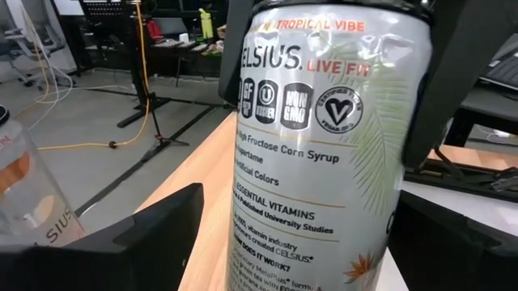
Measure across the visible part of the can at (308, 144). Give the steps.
True size ≈ 4.7 cm
Edges: (236, 140), (401, 151)
Size in the image = sqrt((401 - 236)^2 + (151 - 140)^2) = 165 px
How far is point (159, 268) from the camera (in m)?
0.073
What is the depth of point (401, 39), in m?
0.060
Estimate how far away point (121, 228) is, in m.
0.067
